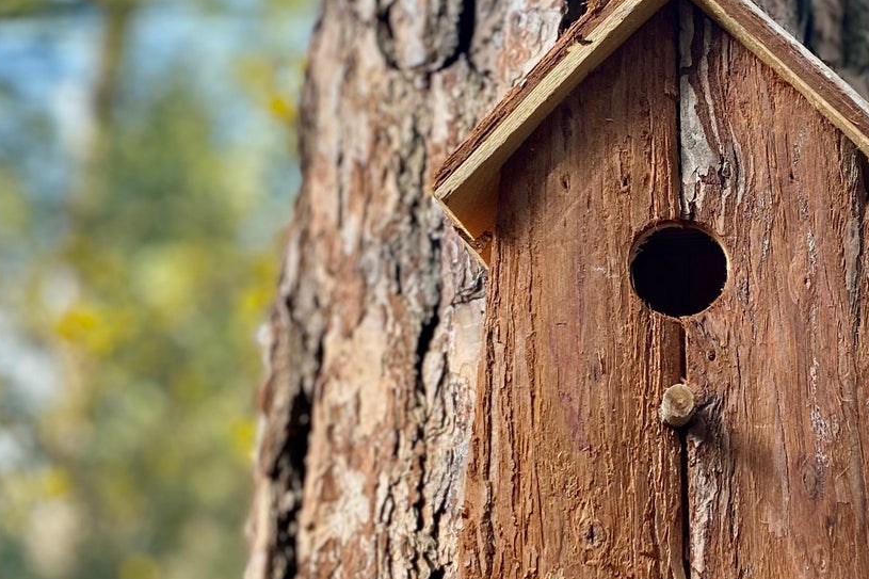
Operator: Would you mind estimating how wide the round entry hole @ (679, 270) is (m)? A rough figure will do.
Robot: 0.03 m
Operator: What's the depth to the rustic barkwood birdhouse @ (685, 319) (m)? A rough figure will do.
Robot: 0.63 m
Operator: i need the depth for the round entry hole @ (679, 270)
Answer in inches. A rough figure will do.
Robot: 28 in
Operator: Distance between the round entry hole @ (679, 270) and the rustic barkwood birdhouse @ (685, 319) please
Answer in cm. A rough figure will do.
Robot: 9 cm
